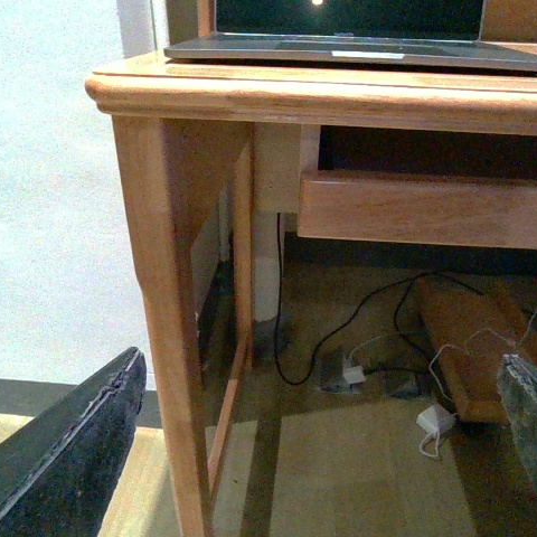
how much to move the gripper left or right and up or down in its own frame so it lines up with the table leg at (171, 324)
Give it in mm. 108 mm to the left, 173 mm down
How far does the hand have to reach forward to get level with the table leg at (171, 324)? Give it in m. 0.252 m
